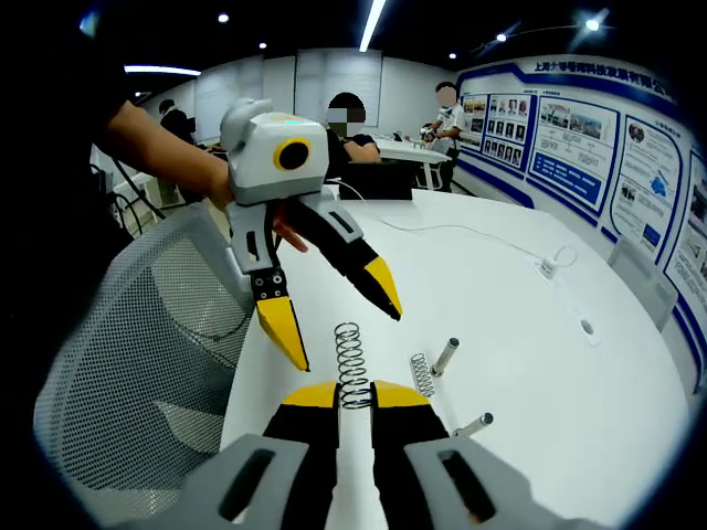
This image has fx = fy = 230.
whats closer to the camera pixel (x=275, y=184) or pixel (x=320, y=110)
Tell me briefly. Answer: Should be pixel (x=275, y=184).
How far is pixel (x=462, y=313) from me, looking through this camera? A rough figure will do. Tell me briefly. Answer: I'd estimate 0.3 metres.
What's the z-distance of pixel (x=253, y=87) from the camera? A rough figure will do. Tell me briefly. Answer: It's 3.2 metres away.
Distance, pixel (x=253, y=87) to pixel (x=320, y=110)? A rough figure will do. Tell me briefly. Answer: roughly 1.6 metres
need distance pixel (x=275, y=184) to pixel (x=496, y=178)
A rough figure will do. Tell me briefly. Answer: Around 3.6 metres, point to point.
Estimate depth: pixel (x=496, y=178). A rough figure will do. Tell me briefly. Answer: It's roughly 2.8 metres from the lens.
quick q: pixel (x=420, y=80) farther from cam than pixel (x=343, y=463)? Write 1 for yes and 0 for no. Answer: 1
